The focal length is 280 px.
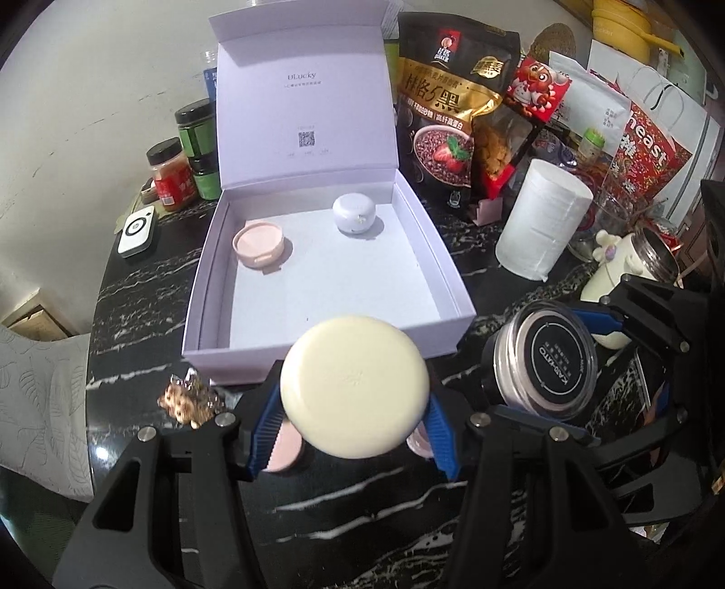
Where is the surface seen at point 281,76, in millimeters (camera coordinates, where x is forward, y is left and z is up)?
(264, 90, 267)

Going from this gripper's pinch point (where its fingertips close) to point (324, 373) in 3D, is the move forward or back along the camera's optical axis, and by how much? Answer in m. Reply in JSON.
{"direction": "back", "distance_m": 0.043}

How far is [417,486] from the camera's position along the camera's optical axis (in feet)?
0.553

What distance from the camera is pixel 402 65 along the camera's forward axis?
32.6 centimetres

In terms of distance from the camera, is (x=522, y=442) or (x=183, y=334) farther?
(x=183, y=334)

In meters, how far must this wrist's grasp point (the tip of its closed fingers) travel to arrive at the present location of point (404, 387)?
0.046

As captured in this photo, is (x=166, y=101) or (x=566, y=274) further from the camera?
(x=166, y=101)

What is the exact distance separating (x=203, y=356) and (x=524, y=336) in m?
0.200

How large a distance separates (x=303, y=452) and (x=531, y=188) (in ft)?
1.049

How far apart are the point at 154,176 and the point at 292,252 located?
27.2 cm

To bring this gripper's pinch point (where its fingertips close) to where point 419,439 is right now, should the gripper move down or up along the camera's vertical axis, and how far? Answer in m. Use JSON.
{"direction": "down", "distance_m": 0.078}

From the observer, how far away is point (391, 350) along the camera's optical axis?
0.094 meters

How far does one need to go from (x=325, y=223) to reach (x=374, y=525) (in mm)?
323

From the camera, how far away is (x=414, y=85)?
0.314 meters

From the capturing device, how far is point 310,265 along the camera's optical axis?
29.7 cm

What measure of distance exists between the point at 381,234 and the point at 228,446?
0.293 meters

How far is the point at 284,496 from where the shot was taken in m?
0.163

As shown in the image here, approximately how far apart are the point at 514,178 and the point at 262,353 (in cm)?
33.8

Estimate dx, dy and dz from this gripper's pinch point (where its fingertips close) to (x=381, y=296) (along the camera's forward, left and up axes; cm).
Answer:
(14.4, -2.8, 2.9)

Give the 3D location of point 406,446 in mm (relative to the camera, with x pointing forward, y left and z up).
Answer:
(189, -41, -122)

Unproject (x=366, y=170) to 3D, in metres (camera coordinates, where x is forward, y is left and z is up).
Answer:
(0.322, -0.016, 0.148)

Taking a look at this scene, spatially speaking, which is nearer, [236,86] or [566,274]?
[236,86]

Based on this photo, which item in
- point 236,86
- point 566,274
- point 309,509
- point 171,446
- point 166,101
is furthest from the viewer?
point 166,101

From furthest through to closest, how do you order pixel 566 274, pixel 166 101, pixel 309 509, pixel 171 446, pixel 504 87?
pixel 166 101
pixel 566 274
pixel 504 87
pixel 309 509
pixel 171 446

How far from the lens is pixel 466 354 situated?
23.8 centimetres

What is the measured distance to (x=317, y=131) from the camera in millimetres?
296

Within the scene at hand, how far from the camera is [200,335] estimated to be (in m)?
0.205
